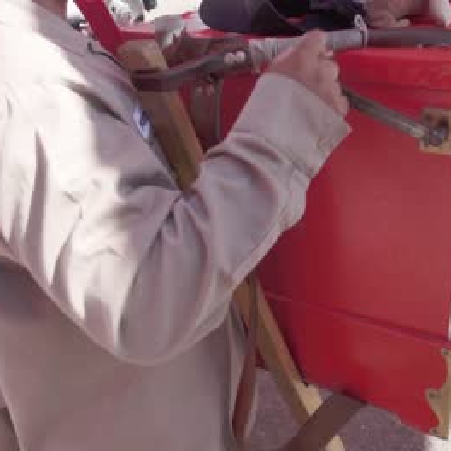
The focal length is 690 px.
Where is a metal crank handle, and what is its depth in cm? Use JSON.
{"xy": [397, 120], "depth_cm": 76.9}
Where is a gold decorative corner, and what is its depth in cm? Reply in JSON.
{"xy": [446, 393], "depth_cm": 93.8}
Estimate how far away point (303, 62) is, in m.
0.69
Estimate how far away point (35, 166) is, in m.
0.58
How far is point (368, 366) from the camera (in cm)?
98.9
